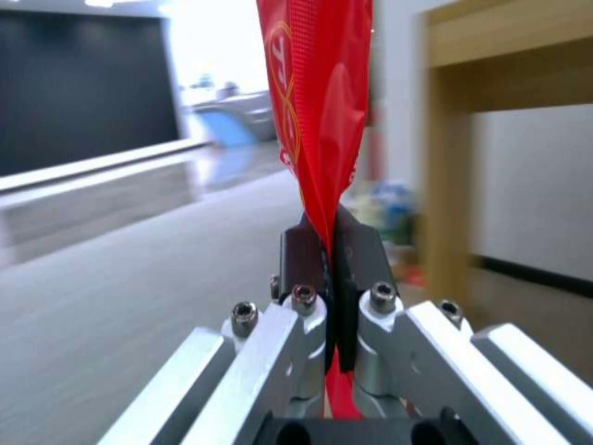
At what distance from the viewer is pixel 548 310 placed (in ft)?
3.58

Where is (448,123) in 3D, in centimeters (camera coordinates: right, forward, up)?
(37.5, 74.4, 18.3)

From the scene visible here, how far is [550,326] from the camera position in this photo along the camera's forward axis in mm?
1027

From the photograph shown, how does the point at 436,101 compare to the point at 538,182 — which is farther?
the point at 538,182

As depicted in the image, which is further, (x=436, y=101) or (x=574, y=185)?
(x=574, y=185)

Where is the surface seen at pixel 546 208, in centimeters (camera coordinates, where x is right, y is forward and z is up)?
(97.1, 115.6, 3.6)

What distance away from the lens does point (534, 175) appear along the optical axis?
1167 millimetres

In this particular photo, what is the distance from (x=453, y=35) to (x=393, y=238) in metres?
0.87

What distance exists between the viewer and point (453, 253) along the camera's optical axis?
0.84 metres

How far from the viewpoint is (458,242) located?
838 mm

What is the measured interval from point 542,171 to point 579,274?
1.043 feet

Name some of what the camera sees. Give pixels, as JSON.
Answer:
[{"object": "red wrapper", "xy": [315, 92]}]

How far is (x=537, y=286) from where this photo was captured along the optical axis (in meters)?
1.22

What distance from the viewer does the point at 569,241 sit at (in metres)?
1.12

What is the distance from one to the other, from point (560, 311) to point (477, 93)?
0.73m

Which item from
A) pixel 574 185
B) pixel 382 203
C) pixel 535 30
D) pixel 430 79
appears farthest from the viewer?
pixel 382 203

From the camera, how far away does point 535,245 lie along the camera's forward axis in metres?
1.21

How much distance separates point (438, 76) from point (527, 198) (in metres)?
0.79
